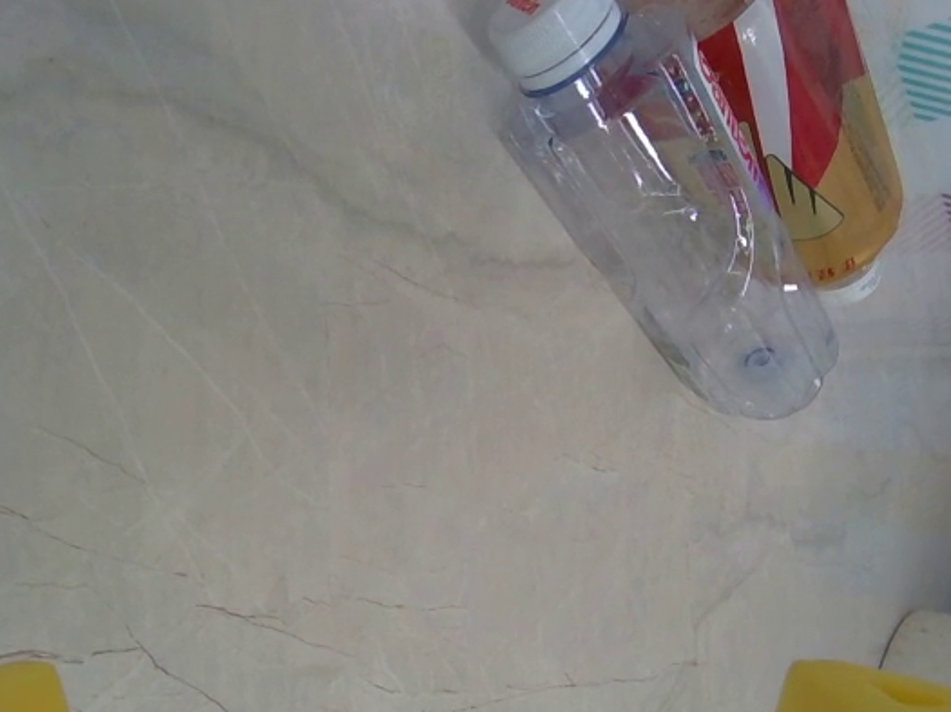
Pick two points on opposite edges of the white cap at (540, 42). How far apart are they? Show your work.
Real size ≈ 3.1 cm
Opposite edges: (491, 42), (609, 42)
Size in the image = 609 − 491 = 118 px
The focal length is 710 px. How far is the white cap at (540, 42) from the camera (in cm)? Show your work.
Distance from the camera = focal length × real size / size in the image = 710 × 3.1 / 118 = 18.7 cm
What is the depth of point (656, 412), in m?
0.290
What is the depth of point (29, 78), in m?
0.133
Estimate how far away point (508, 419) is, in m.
0.229
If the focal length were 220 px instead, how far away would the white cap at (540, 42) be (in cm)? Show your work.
Distance from the camera = focal length × real size / size in the image = 220 × 3.1 / 118 = 5.8 cm
